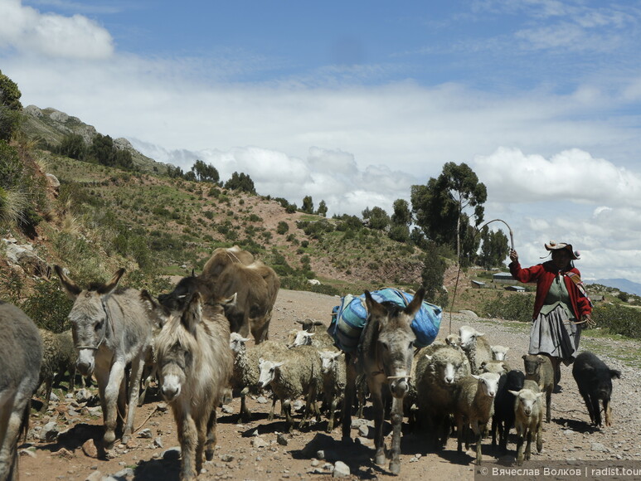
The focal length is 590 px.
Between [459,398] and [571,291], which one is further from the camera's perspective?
[571,291]

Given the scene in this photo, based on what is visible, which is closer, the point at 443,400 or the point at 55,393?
the point at 443,400

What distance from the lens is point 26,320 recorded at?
6139 mm

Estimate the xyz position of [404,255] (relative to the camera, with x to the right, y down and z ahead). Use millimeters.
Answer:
(8291, 1521, 58631)

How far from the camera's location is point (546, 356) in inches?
385

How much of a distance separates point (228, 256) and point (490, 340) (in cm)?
1201

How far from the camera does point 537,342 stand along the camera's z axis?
31.6ft

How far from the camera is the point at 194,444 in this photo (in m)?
6.05

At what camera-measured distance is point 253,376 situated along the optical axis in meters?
9.92

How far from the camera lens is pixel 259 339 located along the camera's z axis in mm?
13624

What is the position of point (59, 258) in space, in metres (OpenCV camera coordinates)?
(-7.07, 0.48, 16.03)

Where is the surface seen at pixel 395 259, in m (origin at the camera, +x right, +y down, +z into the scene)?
(7.34, 1.90, 57.63)

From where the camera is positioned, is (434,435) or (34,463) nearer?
(34,463)

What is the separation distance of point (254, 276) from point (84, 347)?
21.0 feet

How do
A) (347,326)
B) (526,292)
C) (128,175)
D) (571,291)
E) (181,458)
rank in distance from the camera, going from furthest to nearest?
(128,175)
(526,292)
(571,291)
(347,326)
(181,458)

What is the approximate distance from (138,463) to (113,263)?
12.4 m

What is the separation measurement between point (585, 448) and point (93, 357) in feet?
21.9

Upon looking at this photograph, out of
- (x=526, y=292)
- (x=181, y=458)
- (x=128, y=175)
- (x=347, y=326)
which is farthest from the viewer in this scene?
(x=128, y=175)

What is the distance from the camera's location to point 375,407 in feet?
23.5

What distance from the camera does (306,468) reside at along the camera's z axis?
702 cm

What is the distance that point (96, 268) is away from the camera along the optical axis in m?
16.2

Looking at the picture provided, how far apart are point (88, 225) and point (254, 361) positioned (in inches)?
523

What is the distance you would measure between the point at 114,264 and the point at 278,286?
6704 mm
